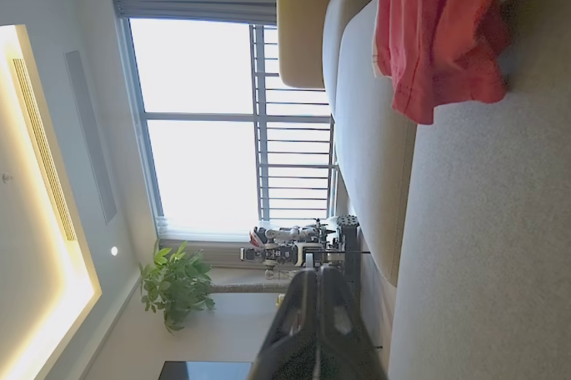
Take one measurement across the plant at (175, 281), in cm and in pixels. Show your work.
Physical size: about 76.7 cm
Opposite edges: (173, 249), (180, 328)
Apparent size = sqrt((180 - 173)^2 + (328 - 249)^2) = 79 px
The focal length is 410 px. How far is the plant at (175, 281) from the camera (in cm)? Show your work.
Distance from the camera = focal length * physical size / apparent size = 410 * 76.7 / 79 = 398.1 cm
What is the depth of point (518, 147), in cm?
21.6
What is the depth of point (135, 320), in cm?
394.0
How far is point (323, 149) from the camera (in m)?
4.317
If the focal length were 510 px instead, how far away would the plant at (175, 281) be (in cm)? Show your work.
Distance from the camera = focal length * physical size / apparent size = 510 * 76.7 / 79 = 495.2 cm
